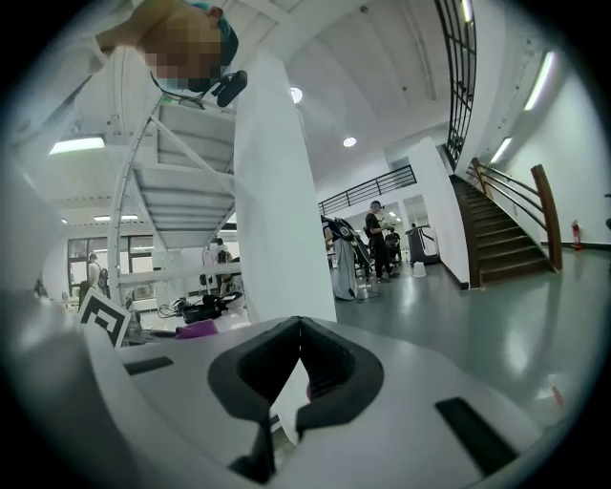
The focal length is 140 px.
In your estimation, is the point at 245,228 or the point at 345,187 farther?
the point at 345,187

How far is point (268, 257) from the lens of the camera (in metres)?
0.373

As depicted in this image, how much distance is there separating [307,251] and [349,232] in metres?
1.730

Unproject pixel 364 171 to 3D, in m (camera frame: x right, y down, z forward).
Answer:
(2.622, -3.230, 5.543)

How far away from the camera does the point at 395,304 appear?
1.508 metres

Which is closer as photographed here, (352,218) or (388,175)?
(388,175)

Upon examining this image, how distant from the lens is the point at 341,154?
17.904 ft

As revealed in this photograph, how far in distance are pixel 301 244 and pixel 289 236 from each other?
5.0 cm

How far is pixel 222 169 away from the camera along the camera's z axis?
0.996 meters

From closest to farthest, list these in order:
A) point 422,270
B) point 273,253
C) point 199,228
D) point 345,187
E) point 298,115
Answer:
point 273,253, point 298,115, point 199,228, point 422,270, point 345,187

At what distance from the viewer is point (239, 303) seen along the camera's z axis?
1169 millimetres

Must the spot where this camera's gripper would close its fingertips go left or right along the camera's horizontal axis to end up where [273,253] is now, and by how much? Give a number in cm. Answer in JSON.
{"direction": "left", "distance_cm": 7.2}

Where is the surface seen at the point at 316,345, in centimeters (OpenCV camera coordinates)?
(0.9, 6.7, 8.6)

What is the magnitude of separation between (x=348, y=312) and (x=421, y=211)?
486.6cm

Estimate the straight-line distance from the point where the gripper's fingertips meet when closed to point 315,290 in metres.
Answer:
0.375

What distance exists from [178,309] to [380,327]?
6.153 ft

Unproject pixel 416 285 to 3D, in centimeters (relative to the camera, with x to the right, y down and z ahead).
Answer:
(182.7, 62.7, 193.4)

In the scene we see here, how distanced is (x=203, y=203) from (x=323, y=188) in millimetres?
6827

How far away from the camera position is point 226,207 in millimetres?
910

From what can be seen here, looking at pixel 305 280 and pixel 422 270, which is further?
pixel 422 270

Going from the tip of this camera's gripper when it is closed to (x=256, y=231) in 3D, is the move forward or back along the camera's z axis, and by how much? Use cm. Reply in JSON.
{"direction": "forward", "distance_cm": 30.8}

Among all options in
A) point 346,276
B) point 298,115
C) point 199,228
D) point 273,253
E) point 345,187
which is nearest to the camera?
point 273,253

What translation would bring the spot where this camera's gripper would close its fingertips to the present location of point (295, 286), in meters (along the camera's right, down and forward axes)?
(-0.016, 0.063, 0.304)

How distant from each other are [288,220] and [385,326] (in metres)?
1.326

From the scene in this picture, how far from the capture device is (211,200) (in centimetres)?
76.3

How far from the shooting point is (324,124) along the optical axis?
158.13 inches

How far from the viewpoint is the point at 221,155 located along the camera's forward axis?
2.817 feet
